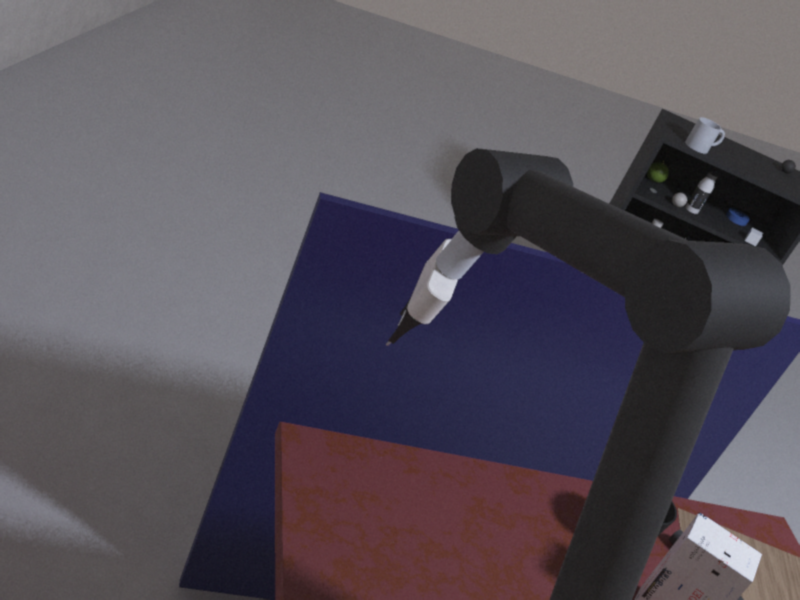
Query: i need the depth for the spot at x=153, y=456
Result: It's 2.17 m away.
Query: Please tell me the depth of the spot at x=668, y=598 as seen from the camera.
Result: 1.29 m or so.
Query: The spot at x=726, y=585 is how far from the camera?
Result: 1.24 m from the camera.
